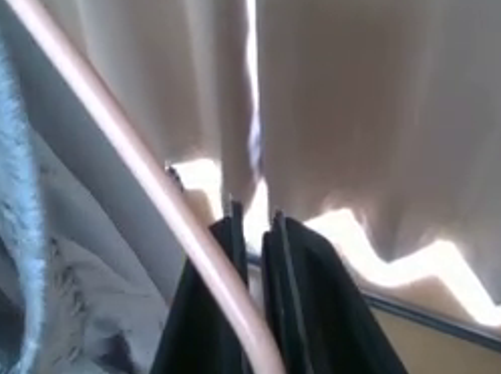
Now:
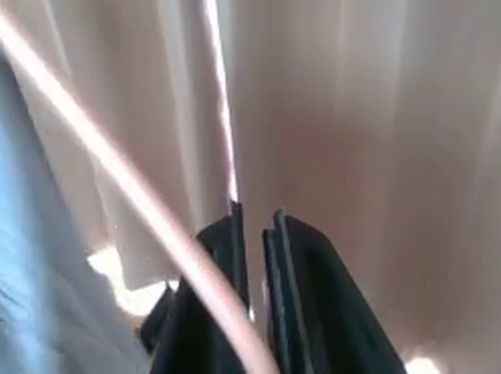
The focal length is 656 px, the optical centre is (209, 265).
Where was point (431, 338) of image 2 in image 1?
[456, 221]
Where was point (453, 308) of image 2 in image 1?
[484, 189]
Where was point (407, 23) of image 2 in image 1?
out of view
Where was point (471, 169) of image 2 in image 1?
out of view
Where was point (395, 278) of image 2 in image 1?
[424, 158]
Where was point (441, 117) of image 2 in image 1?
out of view
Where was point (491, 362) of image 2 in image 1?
out of view
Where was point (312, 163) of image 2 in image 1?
[342, 29]
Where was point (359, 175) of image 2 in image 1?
[395, 42]
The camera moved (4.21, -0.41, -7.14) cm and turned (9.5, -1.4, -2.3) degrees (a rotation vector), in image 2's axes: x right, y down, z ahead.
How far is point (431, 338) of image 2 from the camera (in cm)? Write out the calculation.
Match in image 1: (456, 221)
Lens distortion: small
Corrected for the turn = (456, 221) rotated by (-9.5, 1.4, 2.3) degrees = (475, 341)
Shift in x = 475 - 431 = 44 px
Pixels from centre = 475 - 209 = 266 px
Depth = (focal length * move right - pixels from centre * move ahead) / shift = (656 * 4.21 - 266 * (-7.14)) / 44 = (2761.76 - (-1899.24)) / 44 = 4661 / 44 = 105.9 cm
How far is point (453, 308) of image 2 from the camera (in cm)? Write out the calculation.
Match in image 1: (484, 189)
Lens distortion: small
Corrected for the turn = (484, 189) rotated by (-9.5, 1.4, 2.3) degrees = (503, 309)
Shift in x = 503 - 453 = 50 px
Pixels from centre = 503 - 209 = 294 px
Depth = (focal length * move right - pixels from centre * move ahead) / shift = (656 * 4.21 - 294 * (-7.14)) / 50 = (2761.76 - (-2099.16)) / 50 = 4860.92 / 50 = 97.2 cm
